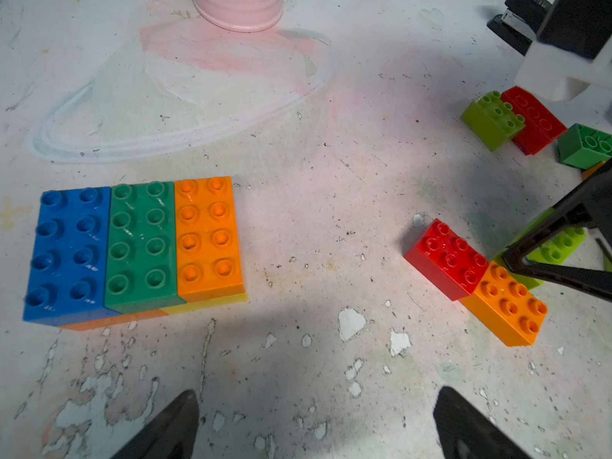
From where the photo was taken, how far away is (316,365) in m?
0.156

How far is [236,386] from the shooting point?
148 millimetres

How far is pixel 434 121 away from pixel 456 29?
16.0 centimetres

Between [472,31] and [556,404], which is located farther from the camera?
[472,31]

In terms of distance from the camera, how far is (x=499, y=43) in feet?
1.070

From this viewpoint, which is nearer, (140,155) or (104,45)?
(140,155)

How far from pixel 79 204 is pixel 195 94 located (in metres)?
0.133

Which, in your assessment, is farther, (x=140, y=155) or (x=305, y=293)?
(x=140, y=155)

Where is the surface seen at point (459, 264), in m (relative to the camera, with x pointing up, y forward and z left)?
(-0.023, 0.172, -0.106)

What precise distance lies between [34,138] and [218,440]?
234 mm

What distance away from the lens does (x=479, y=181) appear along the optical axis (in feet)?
0.762

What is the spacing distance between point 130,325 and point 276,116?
0.600 feet

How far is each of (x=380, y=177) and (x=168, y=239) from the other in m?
0.165

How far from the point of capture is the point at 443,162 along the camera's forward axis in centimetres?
23.6

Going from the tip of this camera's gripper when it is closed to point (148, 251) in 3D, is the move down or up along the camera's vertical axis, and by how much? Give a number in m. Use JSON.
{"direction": "up", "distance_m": 0.045}

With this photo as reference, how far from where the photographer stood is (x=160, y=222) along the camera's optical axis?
0.138m

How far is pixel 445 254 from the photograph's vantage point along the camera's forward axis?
0.564 ft

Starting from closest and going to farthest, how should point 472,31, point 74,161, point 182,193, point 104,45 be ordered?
point 182,193
point 74,161
point 104,45
point 472,31

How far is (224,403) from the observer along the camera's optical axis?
144 mm

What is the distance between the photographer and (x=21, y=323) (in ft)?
0.496

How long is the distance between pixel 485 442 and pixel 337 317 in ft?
0.365

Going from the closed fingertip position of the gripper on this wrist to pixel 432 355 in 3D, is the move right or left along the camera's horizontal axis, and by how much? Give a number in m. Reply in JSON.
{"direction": "right", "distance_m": 0.081}

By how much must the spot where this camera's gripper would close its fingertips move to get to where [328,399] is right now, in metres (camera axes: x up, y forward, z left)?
(-0.040, 0.058, -0.009)

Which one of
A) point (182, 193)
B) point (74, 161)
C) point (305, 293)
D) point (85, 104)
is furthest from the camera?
point (85, 104)

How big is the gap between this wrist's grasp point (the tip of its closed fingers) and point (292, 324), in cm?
7.4

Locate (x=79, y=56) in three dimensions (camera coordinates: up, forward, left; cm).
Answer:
(13.6, 23.5, 19.0)

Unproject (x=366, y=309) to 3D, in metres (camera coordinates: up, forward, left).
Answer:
(-0.052, 0.173, -0.042)
